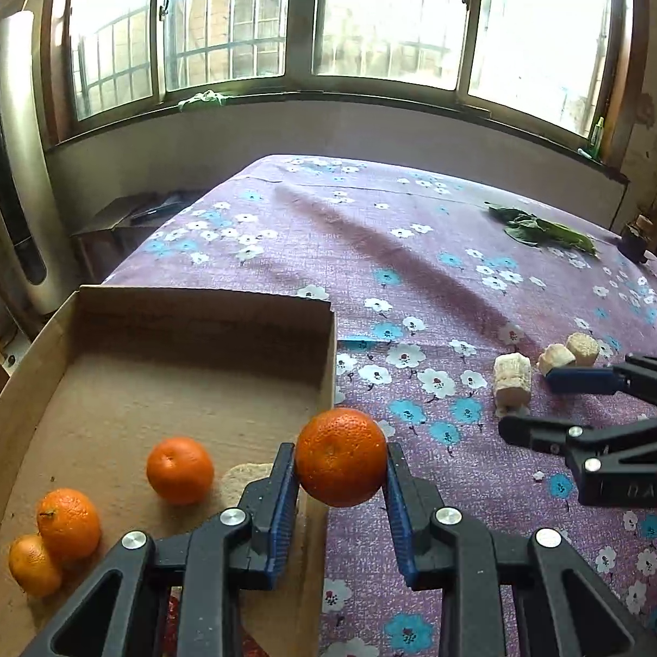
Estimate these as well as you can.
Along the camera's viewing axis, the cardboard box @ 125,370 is 20 cm out.
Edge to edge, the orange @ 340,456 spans 3 cm.
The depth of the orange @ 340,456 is 10 cm.
